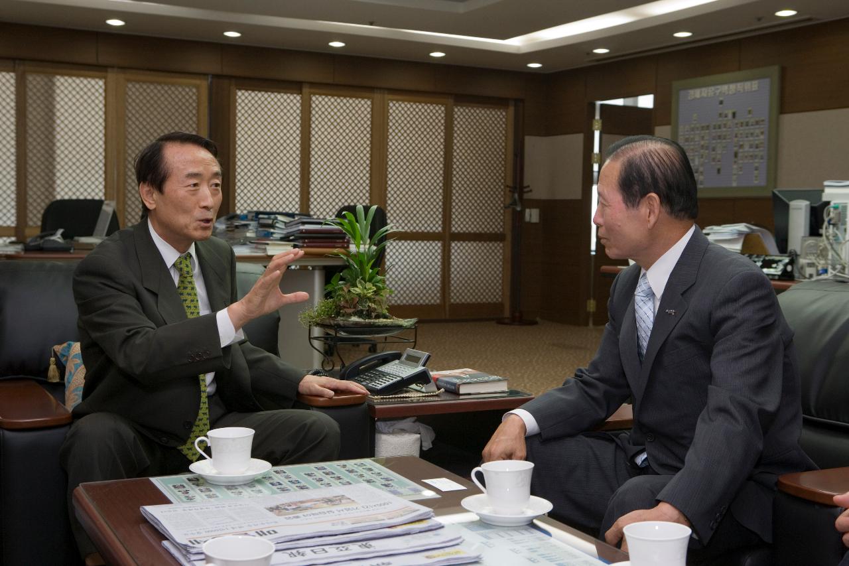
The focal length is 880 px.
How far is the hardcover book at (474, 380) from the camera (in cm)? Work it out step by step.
Edge pixels: (434, 382), (506, 379)
Real span ≈ 24.2 cm
Apparent span = √((506 - 434)² + (382 - 379)²) = 72 px
Distance from the camera = focal length · real span / apparent span = 880 · 24.2 / 72 = 295.8 cm
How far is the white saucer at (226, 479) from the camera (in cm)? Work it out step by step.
Edge pixels: (189, 469), (271, 468)
Real span ≈ 16.2 cm
Apparent span = √((271 - 189)² + (469 - 468)²) = 82 px
Distance from the camera = focal length · real span / apparent span = 880 · 16.2 / 82 = 173.9 cm
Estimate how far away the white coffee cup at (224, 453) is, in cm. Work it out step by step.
Edge pixels: (193, 445), (252, 445)
Real span ≈ 11.6 cm
Apparent span = 252 - 193 = 59 px
Distance from the camera = focal length · real span / apparent span = 880 · 11.6 / 59 = 173.0 cm
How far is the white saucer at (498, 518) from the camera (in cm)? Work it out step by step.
Edge pixels: (461, 504), (553, 507)
Real span ≈ 16.3 cm
Apparent span = √((553 - 461)² + (507 - 504)²) = 92 px
Distance from the camera = focal length · real span / apparent span = 880 · 16.3 / 92 = 155.9 cm
